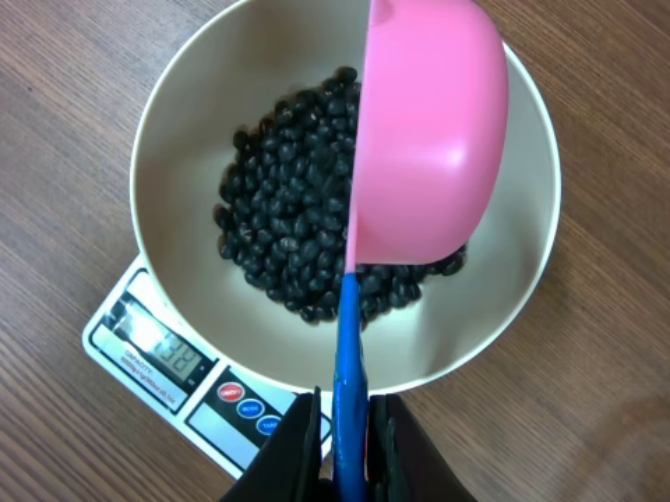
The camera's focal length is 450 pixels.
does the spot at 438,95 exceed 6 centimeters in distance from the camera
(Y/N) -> Y
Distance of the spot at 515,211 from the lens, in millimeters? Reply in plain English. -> The z-distance from the camera to the spot at 515,211 is 197 millimeters.
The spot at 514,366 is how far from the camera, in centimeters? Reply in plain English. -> The spot at 514,366 appears at a camera distance of 26.8 centimeters.
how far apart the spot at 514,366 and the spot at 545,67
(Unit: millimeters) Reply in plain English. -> In the real scene, the spot at 514,366 and the spot at 545,67 are separated by 187 millimeters, point to point.
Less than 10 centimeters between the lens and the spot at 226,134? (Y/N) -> N
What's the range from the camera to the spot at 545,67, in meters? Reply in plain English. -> The camera is separated from the spot at 545,67 by 0.280 meters.
